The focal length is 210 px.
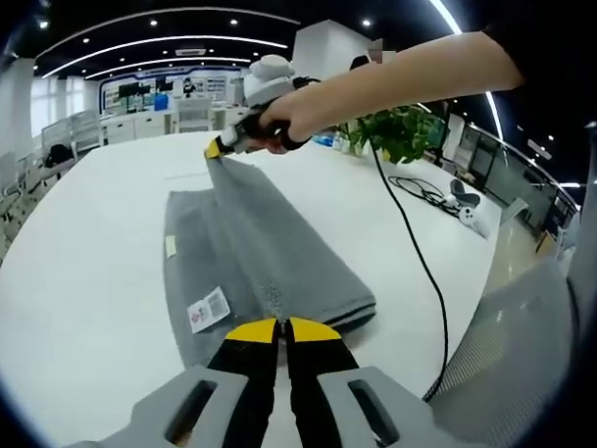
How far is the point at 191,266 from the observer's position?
0.230m

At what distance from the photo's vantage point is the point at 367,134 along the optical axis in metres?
0.723

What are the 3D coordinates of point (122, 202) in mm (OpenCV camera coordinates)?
(-354, -44, 305)

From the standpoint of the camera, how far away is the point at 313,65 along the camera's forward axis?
111.04 inches

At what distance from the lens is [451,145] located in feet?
14.895

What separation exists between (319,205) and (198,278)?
10.97 inches

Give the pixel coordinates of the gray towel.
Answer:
(258, 256)

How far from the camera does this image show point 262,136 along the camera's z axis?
0.270 m

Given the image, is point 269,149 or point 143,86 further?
point 143,86

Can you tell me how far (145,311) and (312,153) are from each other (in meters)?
0.757

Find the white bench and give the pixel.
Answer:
[91, 281]

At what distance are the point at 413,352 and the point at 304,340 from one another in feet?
0.614

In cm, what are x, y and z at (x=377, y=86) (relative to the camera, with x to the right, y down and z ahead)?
(7.6, -12.9, 15.4)

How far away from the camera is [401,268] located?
0.302m

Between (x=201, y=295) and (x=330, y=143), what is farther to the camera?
(x=330, y=143)

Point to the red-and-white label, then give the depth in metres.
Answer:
(208, 310), 0.186 metres

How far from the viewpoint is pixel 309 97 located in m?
0.199

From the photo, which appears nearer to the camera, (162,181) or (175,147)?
(162,181)

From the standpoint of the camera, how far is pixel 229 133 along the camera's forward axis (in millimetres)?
262

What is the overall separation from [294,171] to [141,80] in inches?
260.28

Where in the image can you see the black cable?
[424,264]
